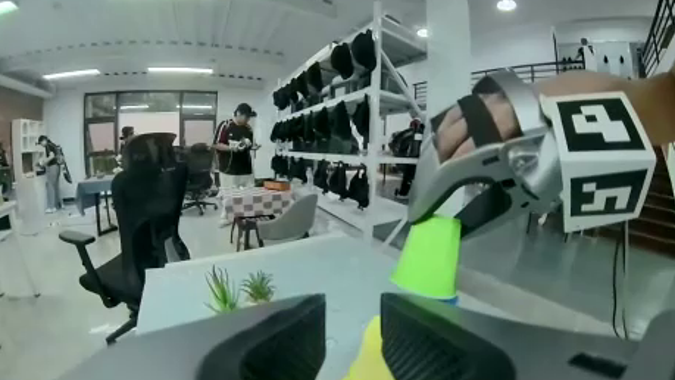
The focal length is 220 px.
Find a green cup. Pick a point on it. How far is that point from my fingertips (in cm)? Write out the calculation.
Where the fingertips would meet: pixel (366, 289), depth ≈ 11.0 cm
Green cup: pixel (427, 270), depth ≈ 19.2 cm
Forward = object depth - fingertip depth = 19.2 - 11.0 = 8.2 cm
Right of the fingertips ≈ 6.3 cm
Down from the fingertips ≈ 2.4 cm
Distance = √(forward² + right² + down²) = √(8.2² + 6.3² + 2.4²) = 10.6 cm
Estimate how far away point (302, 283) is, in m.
0.496
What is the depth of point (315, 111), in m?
1.800
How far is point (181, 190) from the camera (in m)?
1.009
